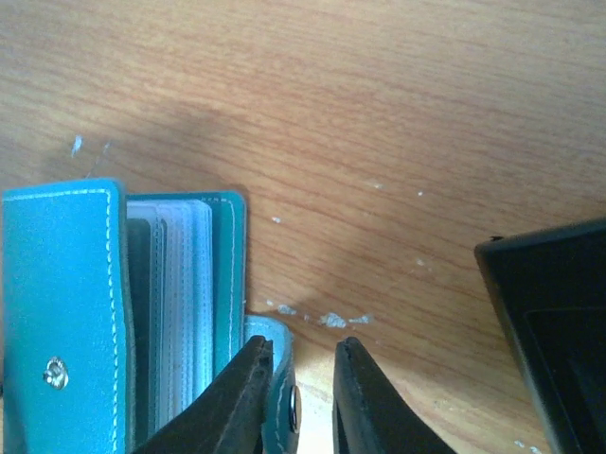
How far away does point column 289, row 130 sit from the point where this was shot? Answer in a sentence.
Point column 289, row 130 has a depth from the camera of 12.2 centimeters.
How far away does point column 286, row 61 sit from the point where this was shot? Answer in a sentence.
Point column 286, row 61 has a depth from the camera of 12.3 centimeters.
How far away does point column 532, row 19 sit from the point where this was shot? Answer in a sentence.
Point column 532, row 19 has a depth from the camera of 10.7 centimeters.
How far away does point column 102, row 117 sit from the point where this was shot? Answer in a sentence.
Point column 102, row 117 has a depth from the camera of 13.8 centimeters.
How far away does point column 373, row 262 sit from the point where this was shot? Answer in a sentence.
Point column 373, row 262 has a depth from the camera of 11.6 centimeters.
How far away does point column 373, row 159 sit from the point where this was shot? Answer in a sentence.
Point column 373, row 159 has a depth from the camera of 11.6 centimeters.
